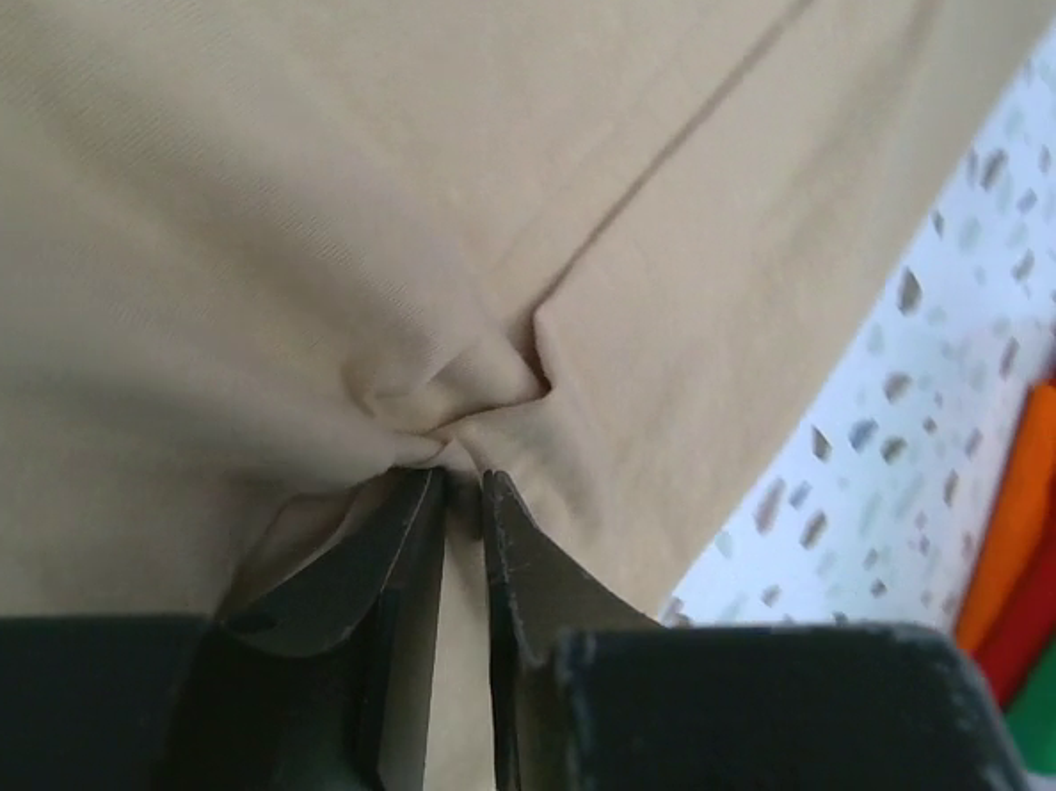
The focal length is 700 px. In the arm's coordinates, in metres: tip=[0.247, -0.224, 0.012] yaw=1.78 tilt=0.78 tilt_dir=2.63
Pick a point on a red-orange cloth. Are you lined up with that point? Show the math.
Red-orange cloth: at (1014, 534)
Spot straight below the gripper: (458, 483)
Gap right in the image ≈ 0.358 m
Gap up in the image ≈ -0.125 m
Image right, in the arm's axes = (cos(yaw), sin(yaw)) = (cos(1.78), sin(1.78)) = (-0.208, 0.978)
Image up, in the arm's axes = (-sin(yaw), cos(yaw)) = (-0.978, -0.208)
Move = gap right · image right + gap up · image up = 0.358 · (-0.208, 0.978) + (-0.125) · (-0.978, -0.208) = (0.048, 0.376) m
Target = tip + move = (0.247, -0.224) + (0.048, 0.376) = (0.295, 0.152) m
Length of the move = √(0.048² + 0.376²) = 0.379 m
Lined up (within 0.02 m)? 0.379 ≥ 0.02, so no
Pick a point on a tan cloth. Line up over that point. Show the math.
Tan cloth: at (292, 217)
Spot straight below the gripper: (458, 483)
Gap right in the image ≈ -0.033 m
Gap up in the image ≈ 0.057 m
Image right, in the arm's axes = (cos(yaw), sin(yaw)) = (cos(1.78), sin(1.78)) = (-0.208, 0.978)
Image up, in the arm's axes = (-sin(yaw), cos(yaw)) = (-0.978, -0.208)
Move = gap right · image right + gap up · image up = -0.033 · (-0.208, 0.978) + 0.057 · (-0.978, -0.208) = (-0.049, -0.044) m
Target = tip + move = (0.247, -0.224) + (-0.049, -0.044) = (0.198, -0.268) m
Length of the move = √((-0.049)² + (-0.044)²) = 0.066 m
Already lined up (within 0.02 m)? 0.066 ≥ 0.02, so no
